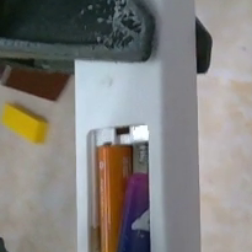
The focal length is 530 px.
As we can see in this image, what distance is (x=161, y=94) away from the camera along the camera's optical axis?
151 millimetres

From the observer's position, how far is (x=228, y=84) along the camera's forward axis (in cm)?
41.8

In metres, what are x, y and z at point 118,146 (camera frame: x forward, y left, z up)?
(0.161, 0.002, -0.007)

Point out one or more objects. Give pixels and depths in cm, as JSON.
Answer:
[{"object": "remote", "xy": [170, 64], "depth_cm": 15.4}, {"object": "yellow bar", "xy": [25, 124], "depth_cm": 59.5}, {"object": "orange-brown battery", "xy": [111, 212], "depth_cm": 15.9}]

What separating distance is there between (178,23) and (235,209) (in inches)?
10.60

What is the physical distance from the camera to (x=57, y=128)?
57.3cm

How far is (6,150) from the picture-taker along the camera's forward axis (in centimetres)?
64.2

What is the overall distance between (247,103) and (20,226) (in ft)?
1.071

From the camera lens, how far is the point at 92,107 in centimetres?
16.8

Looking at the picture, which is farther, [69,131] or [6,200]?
[6,200]

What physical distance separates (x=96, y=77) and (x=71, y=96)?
39.6 centimetres

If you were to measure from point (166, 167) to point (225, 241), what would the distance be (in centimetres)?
27.5

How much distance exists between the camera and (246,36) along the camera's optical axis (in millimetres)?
409

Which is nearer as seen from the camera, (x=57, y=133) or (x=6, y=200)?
(x=57, y=133)

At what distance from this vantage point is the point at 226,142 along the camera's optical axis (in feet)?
1.358

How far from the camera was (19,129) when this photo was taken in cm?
60.5

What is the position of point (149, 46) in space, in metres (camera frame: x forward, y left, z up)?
(0.150, -0.007, 0.022)
